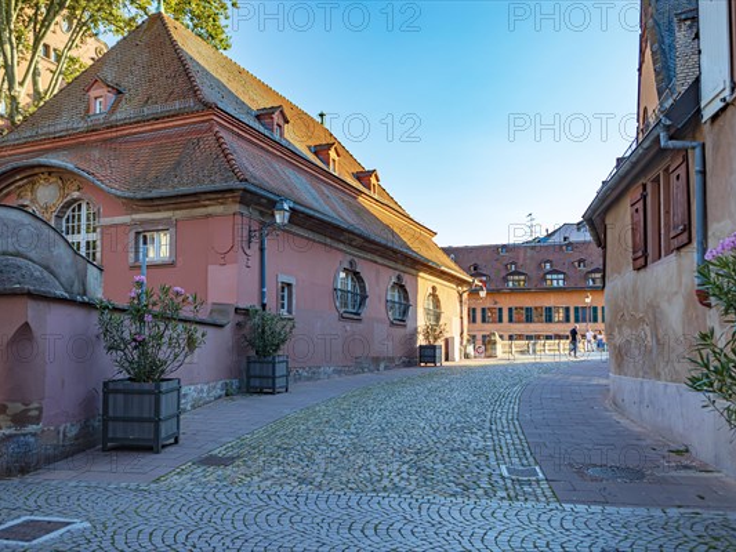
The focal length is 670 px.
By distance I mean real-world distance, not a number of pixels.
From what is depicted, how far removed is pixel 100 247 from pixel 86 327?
959cm

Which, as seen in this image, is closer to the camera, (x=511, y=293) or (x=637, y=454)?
(x=637, y=454)

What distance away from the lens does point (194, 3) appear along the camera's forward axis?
24806 mm

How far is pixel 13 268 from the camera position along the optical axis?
24.5ft

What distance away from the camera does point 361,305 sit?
887 inches

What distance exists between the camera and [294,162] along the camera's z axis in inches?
822

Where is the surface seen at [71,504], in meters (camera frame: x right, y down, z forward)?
(-2.64, 2.04, 5.95)

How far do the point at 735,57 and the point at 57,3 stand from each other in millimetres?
21481

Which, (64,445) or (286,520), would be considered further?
(64,445)

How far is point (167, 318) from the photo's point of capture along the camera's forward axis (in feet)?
28.9

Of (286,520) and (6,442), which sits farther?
(6,442)

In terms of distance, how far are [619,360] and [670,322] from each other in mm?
3595

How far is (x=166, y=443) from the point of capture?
8.43m

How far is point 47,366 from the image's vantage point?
290 inches

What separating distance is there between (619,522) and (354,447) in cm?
382

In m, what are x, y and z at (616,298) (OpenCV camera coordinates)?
(4.75, 0.44, 12.78)

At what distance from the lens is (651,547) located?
4.72 meters

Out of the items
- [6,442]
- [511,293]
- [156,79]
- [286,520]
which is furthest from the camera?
[511,293]

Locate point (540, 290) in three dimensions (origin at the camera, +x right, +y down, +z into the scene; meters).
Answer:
(15.33, 1.29, 59.30)

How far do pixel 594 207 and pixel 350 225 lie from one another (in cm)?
860

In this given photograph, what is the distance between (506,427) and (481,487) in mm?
3762

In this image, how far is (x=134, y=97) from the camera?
62.7ft

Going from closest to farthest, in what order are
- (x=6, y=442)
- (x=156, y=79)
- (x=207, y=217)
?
(x=6, y=442)
(x=207, y=217)
(x=156, y=79)
